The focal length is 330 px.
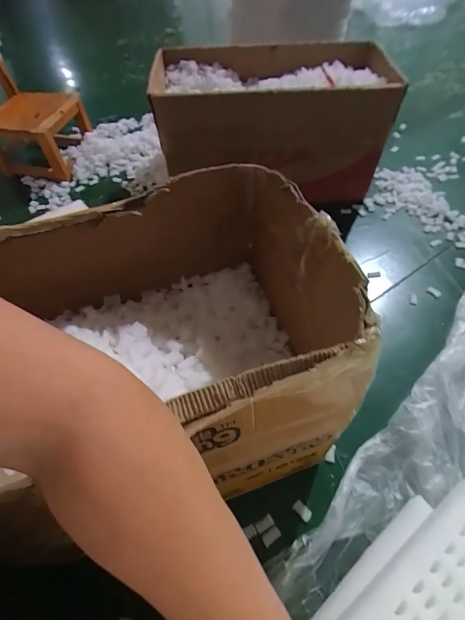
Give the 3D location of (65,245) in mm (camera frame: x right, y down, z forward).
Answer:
(-312, -120, 625)

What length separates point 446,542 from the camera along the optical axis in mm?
381

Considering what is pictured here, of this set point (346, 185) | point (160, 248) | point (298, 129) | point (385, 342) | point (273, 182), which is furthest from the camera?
point (346, 185)

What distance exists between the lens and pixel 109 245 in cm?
62.9

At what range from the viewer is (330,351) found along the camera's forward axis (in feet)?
0.926

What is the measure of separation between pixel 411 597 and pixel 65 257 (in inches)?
27.83

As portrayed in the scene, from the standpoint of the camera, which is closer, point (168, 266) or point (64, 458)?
point (64, 458)

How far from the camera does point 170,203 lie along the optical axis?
52.5cm

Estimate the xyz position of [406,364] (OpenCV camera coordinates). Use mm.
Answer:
(376, 117, 720)

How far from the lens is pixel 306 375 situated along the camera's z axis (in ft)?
0.904

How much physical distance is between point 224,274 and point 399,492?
1.544ft

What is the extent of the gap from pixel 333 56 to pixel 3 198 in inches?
50.09

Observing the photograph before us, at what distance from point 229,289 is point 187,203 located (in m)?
0.160

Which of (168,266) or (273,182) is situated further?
(168,266)

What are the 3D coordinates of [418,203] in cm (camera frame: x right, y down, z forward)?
(55.2, -31.6, 99.3)

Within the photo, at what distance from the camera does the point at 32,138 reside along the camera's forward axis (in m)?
1.013

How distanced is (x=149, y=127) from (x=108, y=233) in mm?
838

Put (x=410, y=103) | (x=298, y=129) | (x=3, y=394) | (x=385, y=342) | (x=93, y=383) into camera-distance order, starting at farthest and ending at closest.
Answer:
(x=410, y=103), (x=298, y=129), (x=385, y=342), (x=93, y=383), (x=3, y=394)

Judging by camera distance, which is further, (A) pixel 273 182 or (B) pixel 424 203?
(B) pixel 424 203

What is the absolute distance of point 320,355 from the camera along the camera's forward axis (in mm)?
281

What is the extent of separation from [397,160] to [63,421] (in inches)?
53.35

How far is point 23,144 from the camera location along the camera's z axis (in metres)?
1.038

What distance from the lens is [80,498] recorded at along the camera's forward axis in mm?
181
